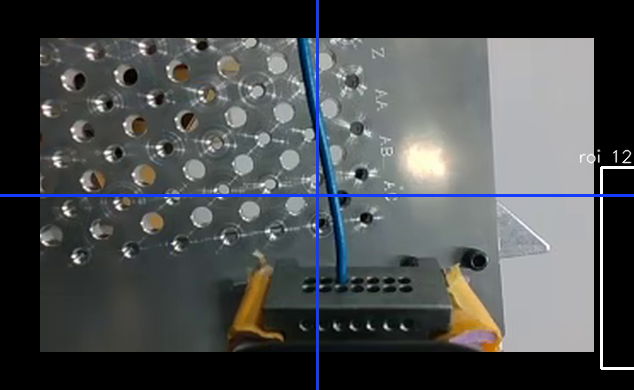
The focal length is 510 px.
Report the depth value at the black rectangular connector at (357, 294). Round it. 11cm
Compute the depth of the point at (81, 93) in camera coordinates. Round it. 21cm
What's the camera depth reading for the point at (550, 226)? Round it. 26cm
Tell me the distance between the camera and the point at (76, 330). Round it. 22cm
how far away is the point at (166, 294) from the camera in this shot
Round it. 22cm
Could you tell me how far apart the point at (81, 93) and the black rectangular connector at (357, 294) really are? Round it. 15cm
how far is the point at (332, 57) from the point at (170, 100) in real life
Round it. 7cm
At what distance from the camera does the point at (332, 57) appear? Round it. 22cm
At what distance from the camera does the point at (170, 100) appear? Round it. 22cm
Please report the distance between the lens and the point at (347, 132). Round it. 22cm
